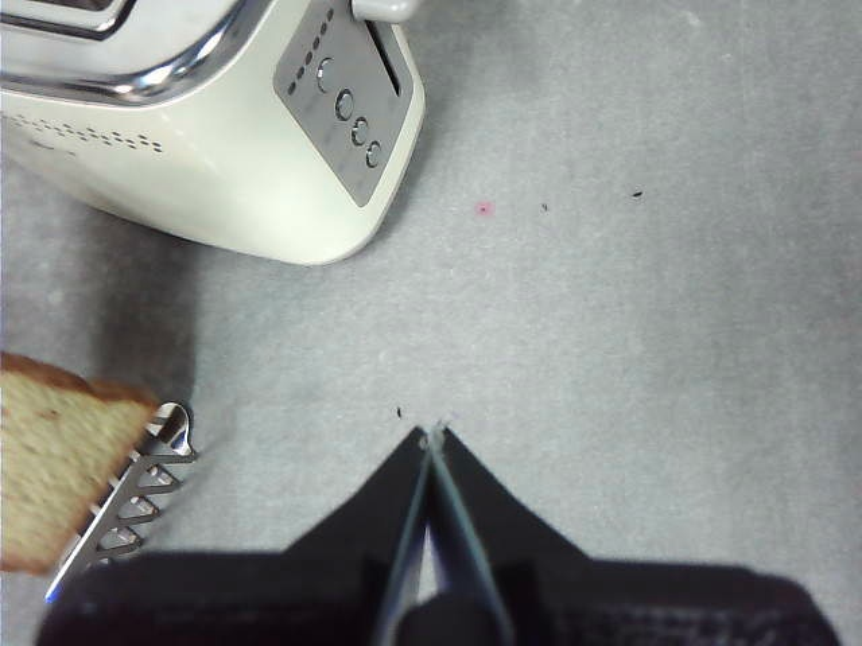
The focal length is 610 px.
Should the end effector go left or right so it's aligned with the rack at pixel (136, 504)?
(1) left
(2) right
(1)
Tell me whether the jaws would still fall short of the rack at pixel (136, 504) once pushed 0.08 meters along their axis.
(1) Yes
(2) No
(1)
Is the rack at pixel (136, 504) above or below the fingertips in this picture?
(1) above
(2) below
(2)
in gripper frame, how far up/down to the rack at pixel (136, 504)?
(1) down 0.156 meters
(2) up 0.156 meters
(1)
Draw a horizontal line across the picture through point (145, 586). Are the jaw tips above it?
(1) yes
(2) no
(1)
